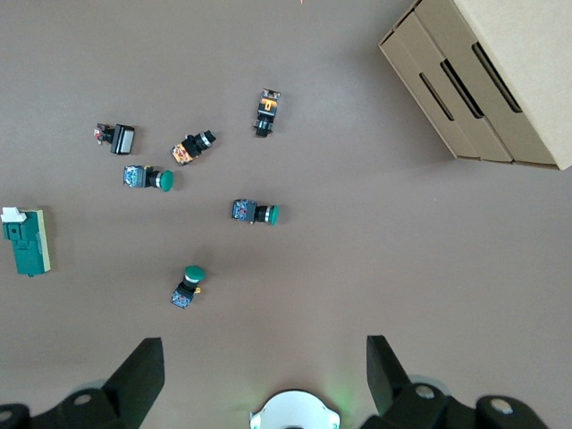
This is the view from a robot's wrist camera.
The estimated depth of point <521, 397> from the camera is 0.72m.
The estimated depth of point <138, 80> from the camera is 0.59m.
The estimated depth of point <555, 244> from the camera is 0.65m.
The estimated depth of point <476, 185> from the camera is 0.62m.
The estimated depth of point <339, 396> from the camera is 0.72m.
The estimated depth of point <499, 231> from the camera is 0.64m.
